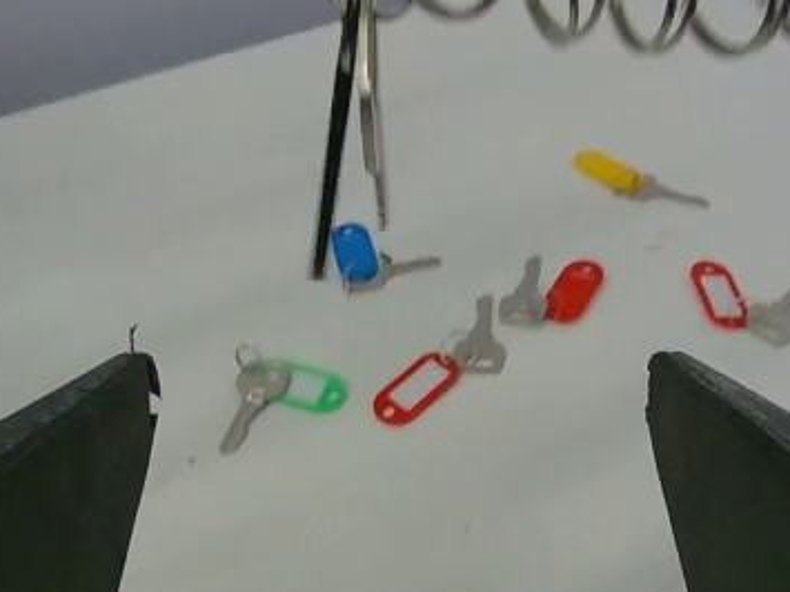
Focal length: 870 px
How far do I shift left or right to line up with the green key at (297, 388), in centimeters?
left by 5.2

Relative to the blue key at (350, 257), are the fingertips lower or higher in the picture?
lower

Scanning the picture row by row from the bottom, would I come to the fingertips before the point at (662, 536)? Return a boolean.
false

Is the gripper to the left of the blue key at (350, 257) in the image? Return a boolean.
false

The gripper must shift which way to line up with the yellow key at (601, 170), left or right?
right

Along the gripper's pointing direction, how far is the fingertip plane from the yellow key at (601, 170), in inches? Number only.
11.8

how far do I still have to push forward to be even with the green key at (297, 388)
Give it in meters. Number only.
0.138

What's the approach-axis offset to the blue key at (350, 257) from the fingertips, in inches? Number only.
8.9

